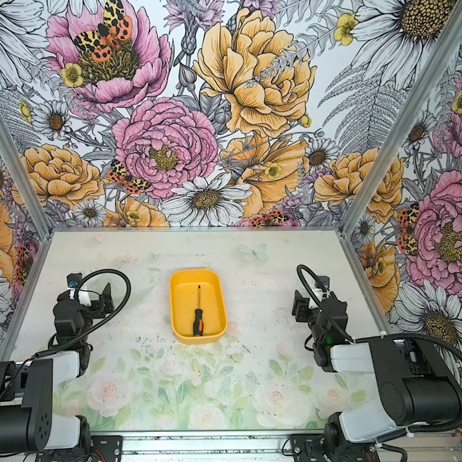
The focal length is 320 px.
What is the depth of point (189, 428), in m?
0.792
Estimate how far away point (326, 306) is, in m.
0.739
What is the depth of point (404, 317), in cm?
96.7
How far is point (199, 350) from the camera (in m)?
0.925
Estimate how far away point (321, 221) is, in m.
1.270
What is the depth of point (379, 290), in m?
1.084
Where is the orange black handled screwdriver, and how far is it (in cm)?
(199, 324), 93.9 cm
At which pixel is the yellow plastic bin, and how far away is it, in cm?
(183, 287), 105.3 cm
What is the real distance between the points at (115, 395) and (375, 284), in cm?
94.1
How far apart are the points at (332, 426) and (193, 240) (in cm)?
74.4
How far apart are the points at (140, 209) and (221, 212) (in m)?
0.315
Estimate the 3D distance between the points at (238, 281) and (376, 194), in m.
0.565
